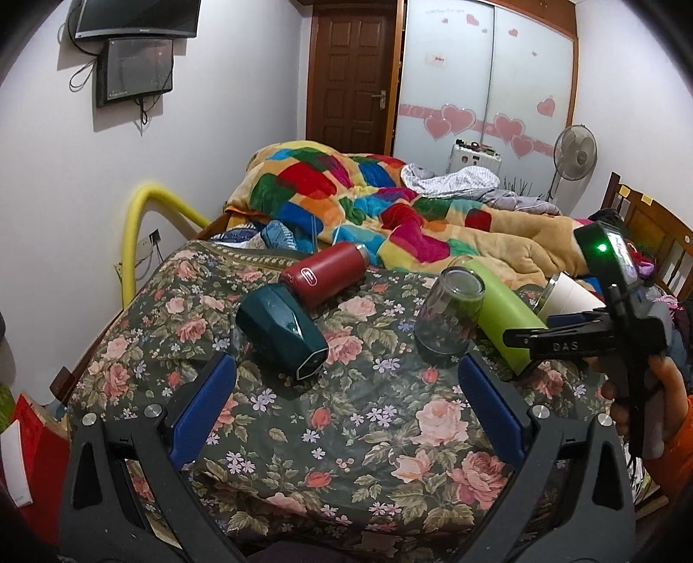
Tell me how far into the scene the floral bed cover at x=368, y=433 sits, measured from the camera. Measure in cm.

about 22.2 cm

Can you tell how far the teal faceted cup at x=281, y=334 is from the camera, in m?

about 0.243 m

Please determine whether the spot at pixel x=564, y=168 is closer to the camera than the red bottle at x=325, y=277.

nope

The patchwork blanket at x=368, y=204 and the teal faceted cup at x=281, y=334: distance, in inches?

about 26.7 in

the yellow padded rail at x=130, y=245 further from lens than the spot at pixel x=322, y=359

yep

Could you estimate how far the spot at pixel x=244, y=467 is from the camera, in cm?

about 18.5 cm

